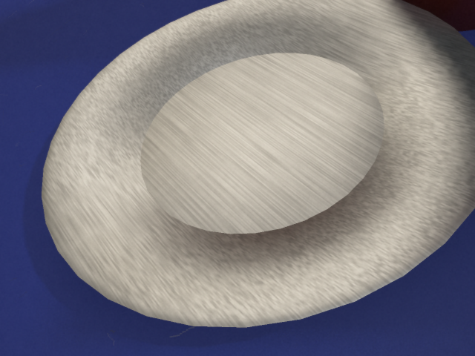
the spot at pixel column 139, row 162 further from lens than the spot at pixel column 240, row 18
True or false?
Answer:
false
Work out whether the spot at pixel column 432, row 13 or the spot at pixel column 464, row 129 is the more distant one.
Answer:
the spot at pixel column 432, row 13
Is it the spot at pixel column 142, row 114 or the plate at pixel column 266, row 159 that's closer to the camera?
Answer:
the plate at pixel column 266, row 159
Report the depth value at the spot at pixel column 118, row 137. (Unit: cm)
Answer:
25.9 cm
distance the spot at pixel column 240, row 18 and the plate at pixel column 266, row 159
(Unit: cm)
Answer:
11.5 cm
distance camera the spot at pixel column 315, row 155
(Unit: cm)
Answer:
22.3 cm
The spot at pixel column 315, row 155 and the spot at pixel column 118, row 137: distance in cm?
Answer:
10.9 cm
